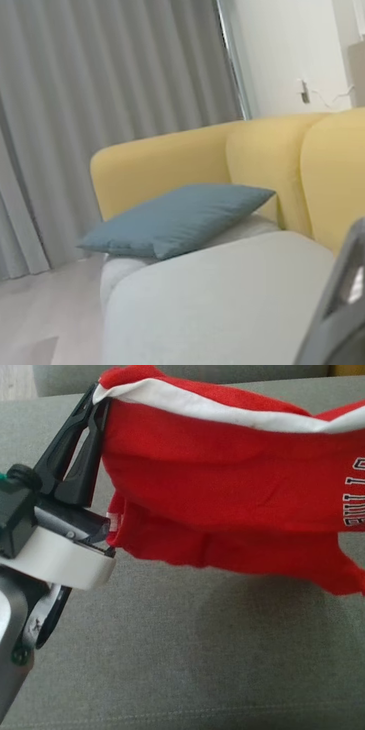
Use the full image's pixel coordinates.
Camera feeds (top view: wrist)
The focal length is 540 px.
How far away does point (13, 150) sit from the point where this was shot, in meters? 3.761 meters
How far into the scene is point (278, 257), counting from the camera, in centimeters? 133.8 centimeters
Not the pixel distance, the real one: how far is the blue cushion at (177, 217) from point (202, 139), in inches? 46.8 inches
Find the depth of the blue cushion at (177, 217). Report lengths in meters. 1.788 meters
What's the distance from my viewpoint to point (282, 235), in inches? 62.4 inches
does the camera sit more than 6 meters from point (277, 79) no
